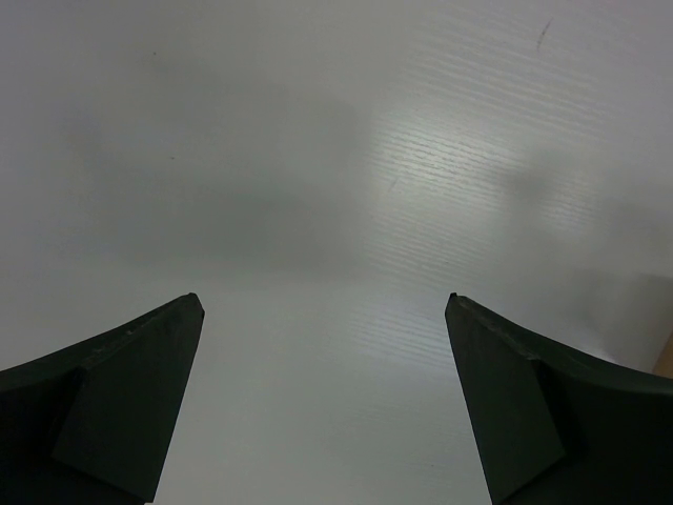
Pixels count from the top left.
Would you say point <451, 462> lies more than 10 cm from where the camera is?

Yes

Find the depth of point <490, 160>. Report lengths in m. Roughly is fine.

0.24 m

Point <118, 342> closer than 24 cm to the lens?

Yes

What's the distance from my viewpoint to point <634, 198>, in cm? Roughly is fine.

25 cm

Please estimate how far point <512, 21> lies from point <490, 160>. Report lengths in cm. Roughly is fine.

7 cm

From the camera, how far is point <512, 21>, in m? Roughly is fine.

0.21 m

